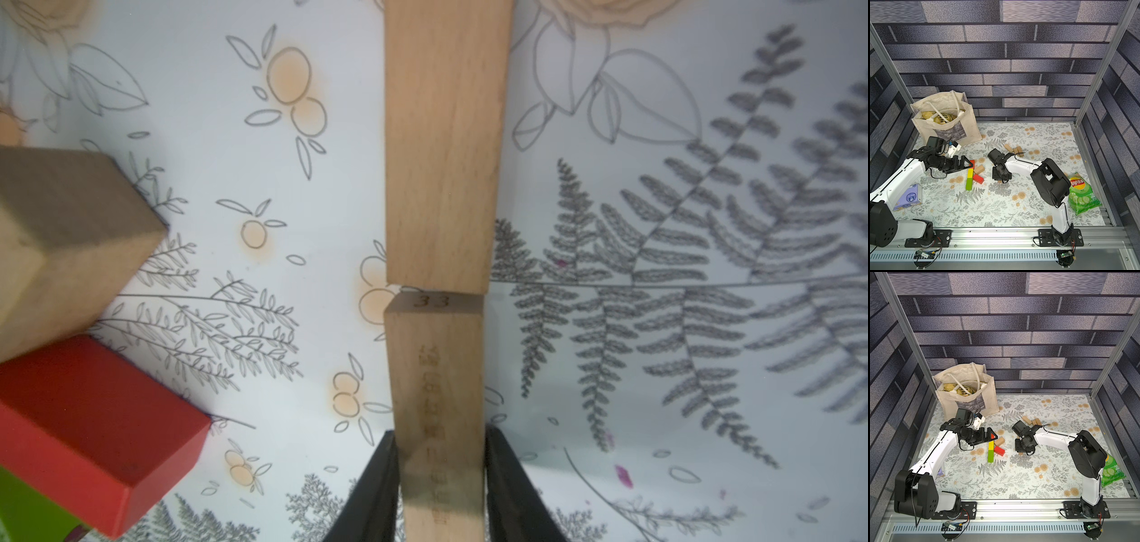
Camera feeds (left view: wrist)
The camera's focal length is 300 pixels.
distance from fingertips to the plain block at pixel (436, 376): 0.031 meters
